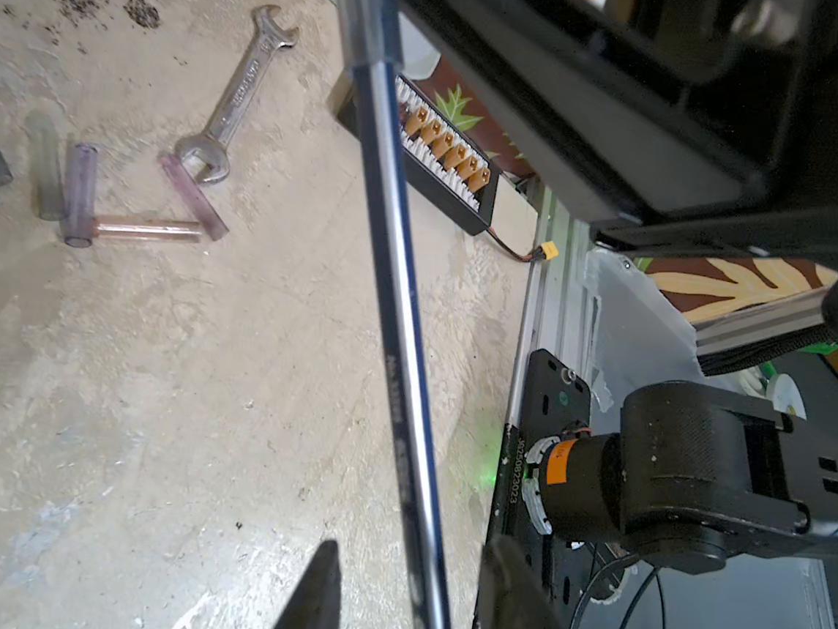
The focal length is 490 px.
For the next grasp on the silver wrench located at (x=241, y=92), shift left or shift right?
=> Left.
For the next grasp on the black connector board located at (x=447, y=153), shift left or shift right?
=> Right.
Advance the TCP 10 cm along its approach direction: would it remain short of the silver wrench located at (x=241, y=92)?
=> Yes.
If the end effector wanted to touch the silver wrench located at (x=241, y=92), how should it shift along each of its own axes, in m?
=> Left 0.11 m, up 0.05 m, forward 0.26 m.
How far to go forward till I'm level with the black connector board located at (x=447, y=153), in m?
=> 0.33 m.
